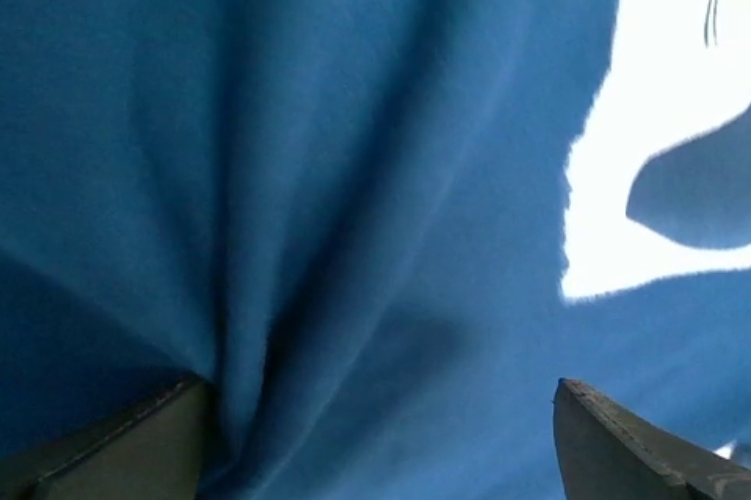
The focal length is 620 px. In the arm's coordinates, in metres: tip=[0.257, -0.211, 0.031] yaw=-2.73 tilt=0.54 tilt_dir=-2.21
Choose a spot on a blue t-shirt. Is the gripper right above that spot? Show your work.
Blue t-shirt: at (386, 188)
Spot straight below the gripper: (358, 361)
Gap right in the picture ≈ 0.009 m
Gap up in the picture ≈ 0.045 m
Picture right, in the arm's axes = (cos(yaw), sin(yaw)) = (cos(-2.73), sin(-2.73)) = (-0.916, -0.400)
Picture up, in the arm's axes = (-sin(yaw), cos(yaw)) = (0.400, -0.916)
Move = gap right * picture right + gap up * picture up = 0.009 * (-0.916, -0.400) + 0.045 * (0.400, -0.916) = (0.010, -0.045) m
Target = tip + move = (0.257, -0.211) + (0.010, -0.045) = (0.267, -0.256) m
Distance to move = sqrt(0.010^2 + (-0.045)^2) = 0.046 m
Lined up (within 0.02 m)? 0.046 >= 0.02, so no
